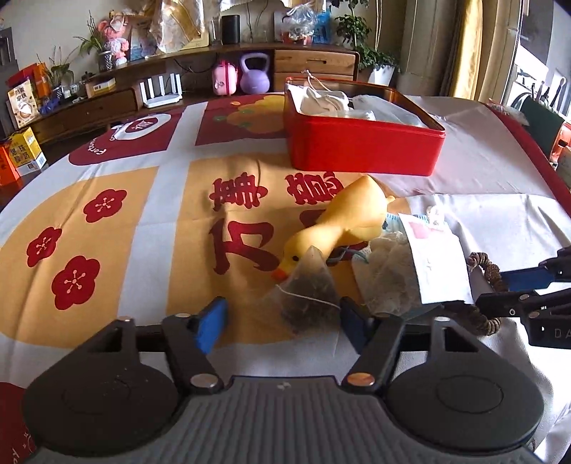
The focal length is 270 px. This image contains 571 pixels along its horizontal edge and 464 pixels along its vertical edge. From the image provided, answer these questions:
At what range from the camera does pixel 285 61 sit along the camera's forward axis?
4.254 ft

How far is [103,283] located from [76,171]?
23.3 centimetres

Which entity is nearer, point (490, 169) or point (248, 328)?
point (248, 328)

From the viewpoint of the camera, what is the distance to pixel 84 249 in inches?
7.67

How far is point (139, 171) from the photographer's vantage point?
10.97 inches

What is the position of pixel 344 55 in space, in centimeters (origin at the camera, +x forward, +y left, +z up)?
(129.7, -36.9, 109.2)

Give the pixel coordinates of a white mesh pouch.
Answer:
[388, 275]

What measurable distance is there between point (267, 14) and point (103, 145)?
165.8cm

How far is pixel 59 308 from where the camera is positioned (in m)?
0.151

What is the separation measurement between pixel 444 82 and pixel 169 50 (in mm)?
1785

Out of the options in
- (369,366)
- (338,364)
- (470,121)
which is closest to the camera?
(369,366)

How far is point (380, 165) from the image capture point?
27.7cm

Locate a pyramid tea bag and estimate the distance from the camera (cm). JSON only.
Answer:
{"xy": [307, 285], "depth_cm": 14.5}

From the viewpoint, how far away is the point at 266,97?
46.2 centimetres

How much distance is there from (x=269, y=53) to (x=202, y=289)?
156.0cm

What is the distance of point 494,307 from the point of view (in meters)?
0.133

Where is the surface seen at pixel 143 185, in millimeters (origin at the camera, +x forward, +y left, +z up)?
(260, 152, 57)

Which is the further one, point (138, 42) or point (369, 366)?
point (138, 42)

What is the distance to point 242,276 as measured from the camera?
0.180 m

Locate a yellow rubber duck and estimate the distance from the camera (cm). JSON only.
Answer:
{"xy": [343, 221], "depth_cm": 18.6}
